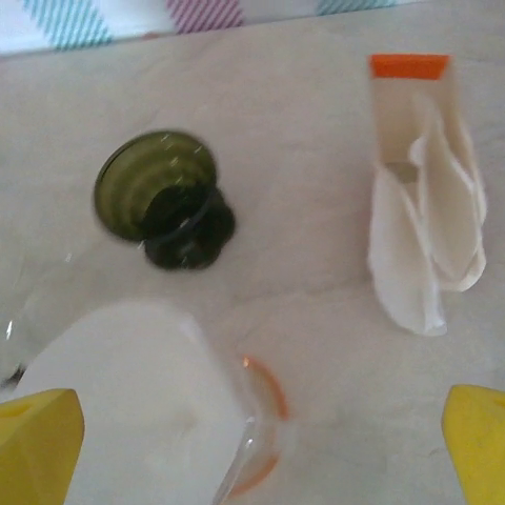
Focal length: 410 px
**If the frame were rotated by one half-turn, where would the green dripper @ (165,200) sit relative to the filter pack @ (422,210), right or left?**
right

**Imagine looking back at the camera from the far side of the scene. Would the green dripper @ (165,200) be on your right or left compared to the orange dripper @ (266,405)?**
right

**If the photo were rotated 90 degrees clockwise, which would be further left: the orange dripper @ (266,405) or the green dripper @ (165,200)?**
the orange dripper

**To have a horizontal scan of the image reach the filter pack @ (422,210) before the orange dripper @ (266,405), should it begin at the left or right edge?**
right

